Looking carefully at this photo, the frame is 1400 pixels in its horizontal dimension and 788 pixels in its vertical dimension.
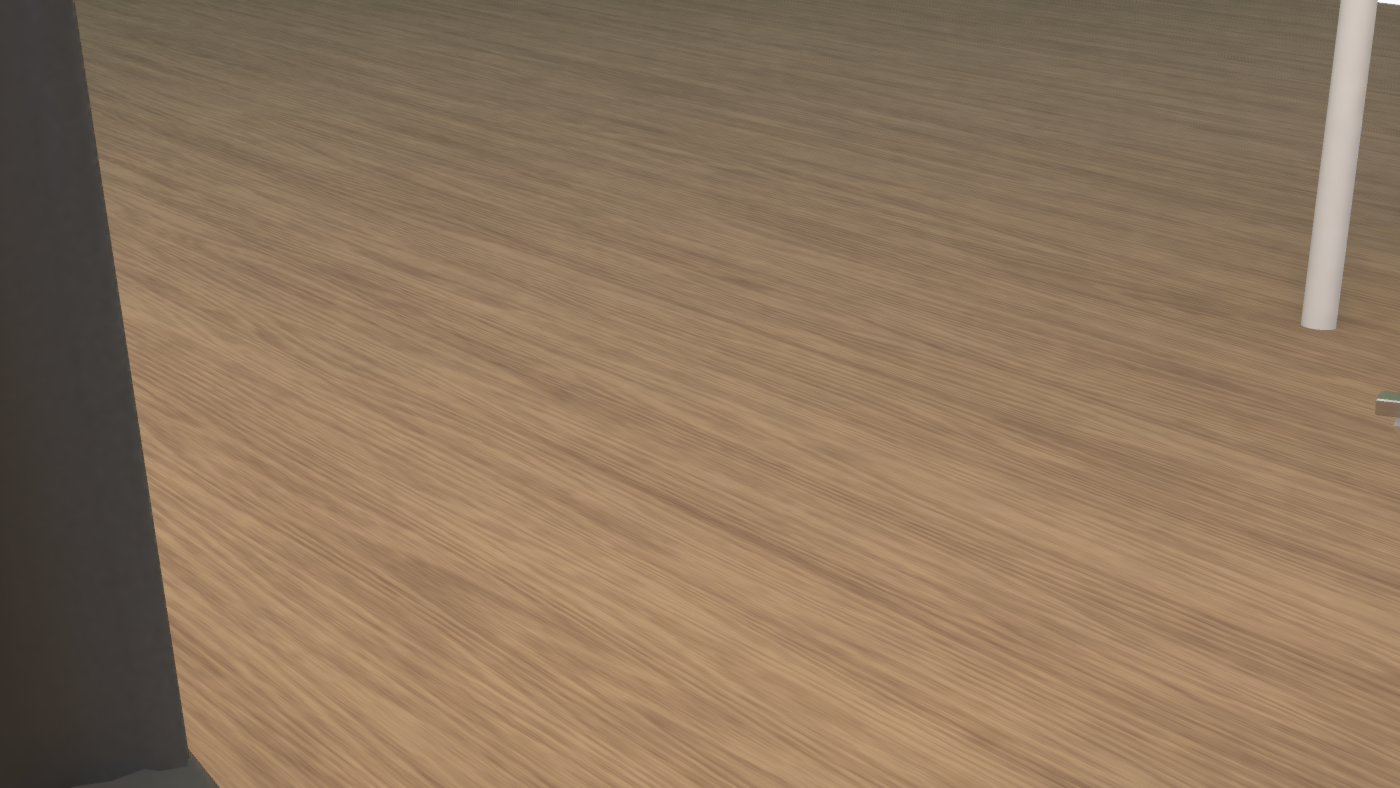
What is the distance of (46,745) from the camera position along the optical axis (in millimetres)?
493

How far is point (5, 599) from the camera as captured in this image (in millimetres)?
481

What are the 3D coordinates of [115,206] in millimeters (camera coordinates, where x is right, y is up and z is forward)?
(-534, 171, 2082)

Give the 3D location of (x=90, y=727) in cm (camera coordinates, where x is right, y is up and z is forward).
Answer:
(-13.2, -7.2, 49.6)

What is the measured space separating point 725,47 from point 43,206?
3276 millimetres

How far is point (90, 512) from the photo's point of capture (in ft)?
1.594

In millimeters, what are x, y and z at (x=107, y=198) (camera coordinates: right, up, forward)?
(-550, 182, 2118)

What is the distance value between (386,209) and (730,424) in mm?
765

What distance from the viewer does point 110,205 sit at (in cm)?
208.6

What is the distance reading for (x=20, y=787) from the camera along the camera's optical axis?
0.495 metres

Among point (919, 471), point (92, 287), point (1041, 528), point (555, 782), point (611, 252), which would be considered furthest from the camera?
point (611, 252)

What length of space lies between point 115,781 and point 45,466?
7.5 cm

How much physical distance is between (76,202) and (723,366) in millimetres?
1156

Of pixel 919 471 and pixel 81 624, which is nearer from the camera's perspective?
pixel 81 624

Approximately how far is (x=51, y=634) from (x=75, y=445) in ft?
0.136

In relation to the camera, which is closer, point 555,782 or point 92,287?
point 92,287

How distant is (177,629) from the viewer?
106.8cm

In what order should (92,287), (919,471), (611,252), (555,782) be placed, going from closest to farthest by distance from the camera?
(92,287) → (555,782) → (919,471) → (611,252)

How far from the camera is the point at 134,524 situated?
0.499m

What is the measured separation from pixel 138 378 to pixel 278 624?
46.9 centimetres

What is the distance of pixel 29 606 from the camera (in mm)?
483

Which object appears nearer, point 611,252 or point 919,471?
point 919,471

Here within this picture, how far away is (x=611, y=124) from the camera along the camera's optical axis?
9.082 ft
